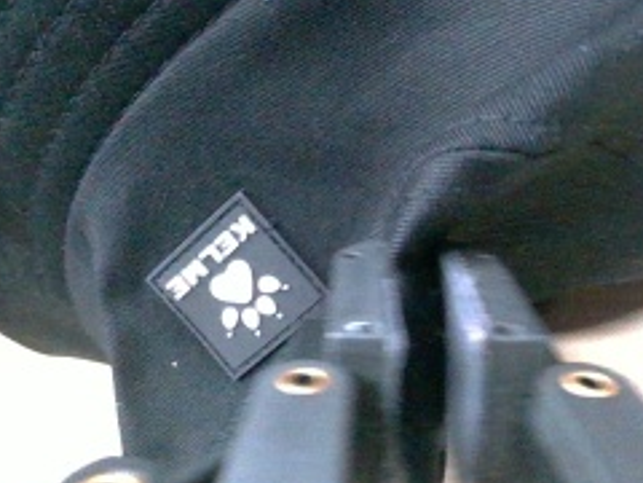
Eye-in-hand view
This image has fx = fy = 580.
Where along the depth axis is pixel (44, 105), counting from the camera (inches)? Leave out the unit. 4.2
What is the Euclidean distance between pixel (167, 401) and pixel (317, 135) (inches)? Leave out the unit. 2.6
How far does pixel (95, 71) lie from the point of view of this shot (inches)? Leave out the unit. 3.9
